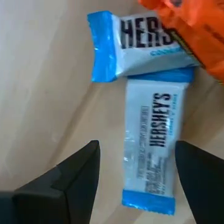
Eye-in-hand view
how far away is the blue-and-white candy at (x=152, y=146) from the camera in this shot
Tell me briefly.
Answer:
About 11.4 centimetres.
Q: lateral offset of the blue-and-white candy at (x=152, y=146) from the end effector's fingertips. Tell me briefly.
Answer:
0.8 centimetres right, more or less.
